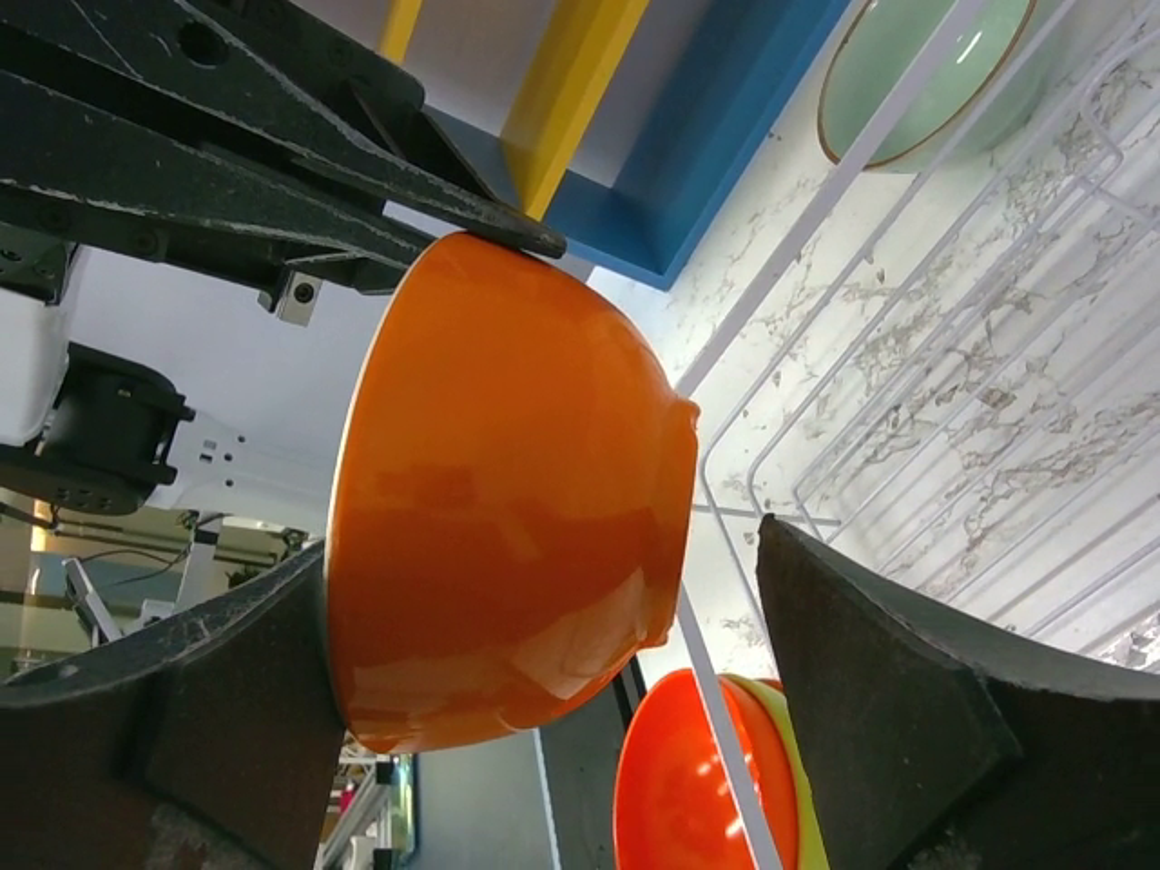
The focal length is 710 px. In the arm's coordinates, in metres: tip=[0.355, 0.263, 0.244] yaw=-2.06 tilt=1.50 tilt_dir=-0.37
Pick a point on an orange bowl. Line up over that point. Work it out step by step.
Orange bowl: pixel (513, 499)
Spot straight below the gripper: (1125, 673)
Gap right in the picture ≈ 0.024 m (measured in the arm's xy plane; from this camera angle, the point appears left of the landing spot)
Gap up in the picture ≈ -0.009 m (measured in the arm's xy plane; from this camera angle, the point appears above the landing spot)
Picture right, in the arm's axes = (cos(yaw), sin(yaw)) = (cos(-2.06), sin(-2.06)) = (-0.470, -0.883)
Picture up, in the arm's axes = (-sin(yaw), cos(yaw)) = (0.883, -0.470)
Move = gap right · picture right + gap up · picture up = 0.024 · (-0.470, -0.883) + (-0.009) · (0.883, -0.470) = (-0.019, -0.017) m
Target = tip + move = (0.355, 0.263) + (-0.019, -0.017) = (0.336, 0.246) m
Distance to move = √((-0.019)² + (-0.017)²) = 0.025 m
Already lined up (within 0.02 m)? 0.025 ≥ 0.02, so no
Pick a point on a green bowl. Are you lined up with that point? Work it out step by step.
Green bowl: pixel (889, 31)
Spot straight below the gripper: (1125, 673)
Gap right in the picture ≈ 0.036 m (measured in the arm's xy plane; from this camera angle, the point appears left of the landing spot)
Gap up in the picture ≈ 0.325 m
Picture right, in the arm's axes = (cos(yaw), sin(yaw)) = (cos(-2.06), sin(-2.06)) = (-0.470, -0.883)
Picture up, in the arm's axes = (-sin(yaw), cos(yaw)) = (0.883, -0.470)
Move = gap right · picture right + gap up · picture up = 0.036 · (-0.470, -0.883) + 0.325 · (0.883, -0.470) = (0.270, -0.185) m
Target = tip + move = (0.355, 0.263) + (0.270, -0.185) = (0.625, 0.078) m
Distance to move = √(0.270² + (-0.185)²) = 0.327 m
Lined up (within 0.02 m)? 0.327 ≥ 0.02, so no
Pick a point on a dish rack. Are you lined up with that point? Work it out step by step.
Dish rack: pixel (1021, 403)
Spot straight below the gripper: (1125, 673)
Gap right in the picture ≈ 0.005 m (measured in the arm's xy plane; from this camera angle, the point appears left of the landing spot)
Gap up in the picture ≈ 0.115 m
Picture right, in the arm's axes = (cos(yaw), sin(yaw)) = (cos(-2.06), sin(-2.06)) = (-0.470, -0.883)
Picture up, in the arm's axes = (-sin(yaw), cos(yaw)) = (0.883, -0.470)
Move = gap right · picture right + gap up · picture up = 0.005 · (-0.470, -0.883) + 0.115 · (0.883, -0.470) = (0.099, -0.058) m
Target = tip + move = (0.355, 0.263) + (0.099, -0.058) = (0.454, 0.205) m
Distance to move = √(0.099² + (-0.058)²) = 0.115 m
Lined up (within 0.02 m)? 0.115 ≥ 0.02, so no
